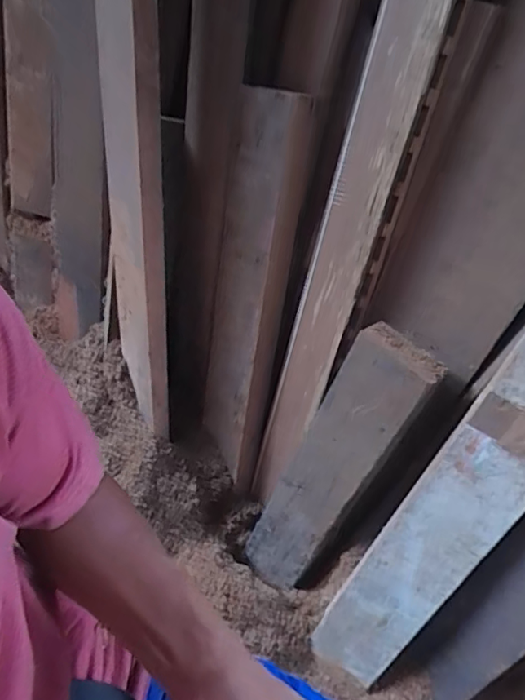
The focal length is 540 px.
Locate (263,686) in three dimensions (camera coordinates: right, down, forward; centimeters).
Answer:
(0.1, 18.7, 29.9)

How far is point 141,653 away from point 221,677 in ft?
0.252

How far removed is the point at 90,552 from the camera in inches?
15.58

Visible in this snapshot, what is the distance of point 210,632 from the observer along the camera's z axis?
34.3cm

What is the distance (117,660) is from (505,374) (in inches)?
20.86

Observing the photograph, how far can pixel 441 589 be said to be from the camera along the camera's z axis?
795 millimetres

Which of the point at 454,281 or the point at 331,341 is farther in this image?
the point at 331,341

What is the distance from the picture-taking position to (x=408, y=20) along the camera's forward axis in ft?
1.965

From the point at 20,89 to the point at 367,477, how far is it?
0.885 meters

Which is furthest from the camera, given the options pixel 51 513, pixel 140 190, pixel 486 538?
pixel 140 190

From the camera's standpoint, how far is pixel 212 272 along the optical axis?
946 mm

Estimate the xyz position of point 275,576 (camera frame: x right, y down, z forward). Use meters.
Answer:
(0.024, 0.434, 1.035)

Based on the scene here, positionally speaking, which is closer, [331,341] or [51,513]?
[51,513]

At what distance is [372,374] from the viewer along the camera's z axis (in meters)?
0.766

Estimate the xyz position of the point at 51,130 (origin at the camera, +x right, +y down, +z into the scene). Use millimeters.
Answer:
(-370, -384, 947)

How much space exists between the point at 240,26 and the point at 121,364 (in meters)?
0.618

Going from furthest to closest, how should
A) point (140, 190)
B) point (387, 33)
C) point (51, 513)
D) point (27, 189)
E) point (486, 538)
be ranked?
1. point (27, 189)
2. point (140, 190)
3. point (486, 538)
4. point (387, 33)
5. point (51, 513)

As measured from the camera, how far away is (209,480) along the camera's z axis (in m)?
1.074

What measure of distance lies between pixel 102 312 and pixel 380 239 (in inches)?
22.54

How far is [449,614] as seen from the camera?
0.836m

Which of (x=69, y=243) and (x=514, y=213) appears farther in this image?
(x=69, y=243)

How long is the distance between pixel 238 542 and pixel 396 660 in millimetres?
354

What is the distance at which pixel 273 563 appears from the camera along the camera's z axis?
1032mm
